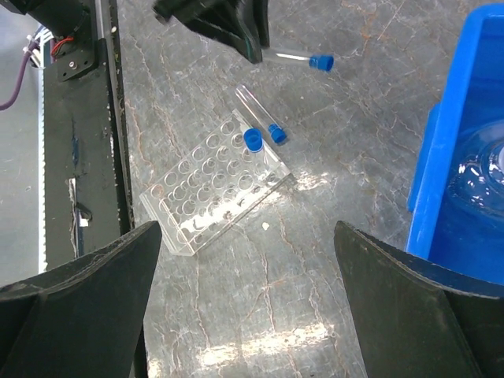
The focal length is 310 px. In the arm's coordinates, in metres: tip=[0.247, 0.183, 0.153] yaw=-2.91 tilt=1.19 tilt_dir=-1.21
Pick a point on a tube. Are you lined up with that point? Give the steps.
Tube: pixel (323, 62)
Spot straight below the gripper: (298, 256)
Offset right in the image ≈ 0.041 m
Offset up in the image ≈ 0.152 m
Image right, in the arm's axes = (cos(yaw), sin(yaw)) = (cos(-2.91), sin(-2.91)) = (-0.973, -0.230)
Image up, in the arm's axes = (-sin(yaw), cos(yaw)) = (0.230, -0.973)
Move = offset right · image right + offset up · image up = 0.041 · (-0.973, -0.230) + 0.152 · (0.230, -0.973) = (-0.005, -0.157) m
Goal = tip + move = (0.247, 0.183) + (-0.005, -0.157) = (0.242, 0.026) m
Distance to move = √((-0.005)² + (-0.157)²) = 0.157 m
Lined up (within 0.02 m)? 0.157 ≥ 0.02, so no
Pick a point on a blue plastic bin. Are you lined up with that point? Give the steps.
Blue plastic bin: pixel (471, 104)
Spot straight below the gripper: (298, 256)
Offset right in the image ≈ 0.155 m
Offset up in the image ≈ 0.118 m
Image right, in the arm's axes = (cos(yaw), sin(yaw)) = (cos(-2.91), sin(-2.91)) = (-0.973, -0.230)
Image up, in the arm's axes = (-sin(yaw), cos(yaw)) = (0.230, -0.973)
Move = offset right · image right + offset up · image up = 0.155 · (-0.973, -0.230) + 0.118 · (0.230, -0.973) = (-0.124, -0.150) m
Goal = tip + move = (0.247, 0.183) + (-0.124, -0.150) = (0.123, 0.033) m
Distance to move = √((-0.124)² + (-0.150)²) = 0.195 m
Lined up (within 0.02 m)? 0.195 ≥ 0.02, so no
